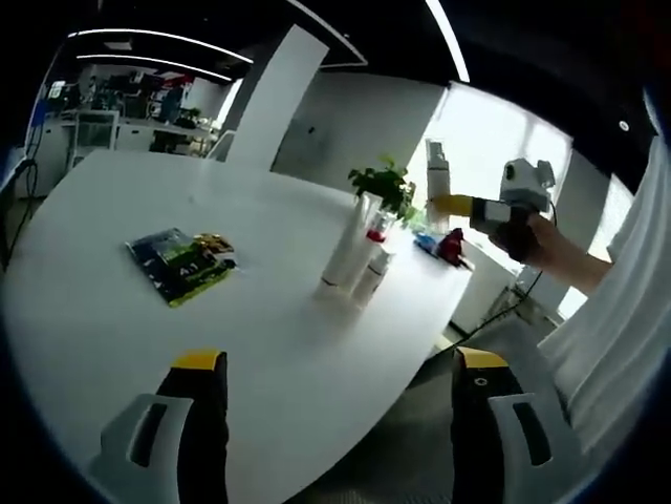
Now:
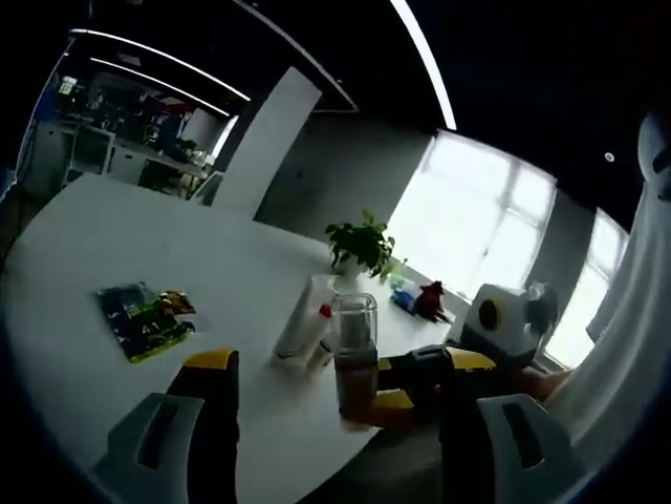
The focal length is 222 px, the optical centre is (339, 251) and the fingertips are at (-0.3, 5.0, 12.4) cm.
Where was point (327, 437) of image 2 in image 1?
[375, 369]
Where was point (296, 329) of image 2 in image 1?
[345, 253]
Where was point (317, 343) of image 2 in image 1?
[363, 271]
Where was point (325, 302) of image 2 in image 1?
[372, 228]
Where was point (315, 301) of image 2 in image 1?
[363, 225]
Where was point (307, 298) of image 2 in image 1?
[356, 222]
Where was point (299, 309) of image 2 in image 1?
[347, 234]
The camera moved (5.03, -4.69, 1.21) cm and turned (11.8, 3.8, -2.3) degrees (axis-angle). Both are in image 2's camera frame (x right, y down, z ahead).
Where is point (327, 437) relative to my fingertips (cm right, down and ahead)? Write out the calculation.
Same point in image 1: (375, 369)
Lens distortion: too large to triangulate
Estimated depth ≈ 23.4 cm
Right of the camera ≈ -1.8 cm
Down from the camera ≈ 26.6 cm
From the fingertips = (right, down, depth) - fingertips = (-1.8, 26.6, 23.4) - (-0.3, 5.0, 12.4) = (-1.5, 21.6, 11.0) cm
Between the fingers? no
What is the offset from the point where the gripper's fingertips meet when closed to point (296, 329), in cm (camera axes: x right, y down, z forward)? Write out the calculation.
Same point in image 1: (345, 253)
Lens distortion: too large to triangulate
Estimated depth ≈ 31.4 cm
Right of the camera ≈ -6.6 cm
Down from the camera ≈ 11.7 cm
From the fingertips = (right, down, depth) - fingertips = (-6.6, 11.7, 31.4) - (-0.3, 5.0, 12.4) = (-6.3, 6.7, 19.0) cm
Between the fingers? no
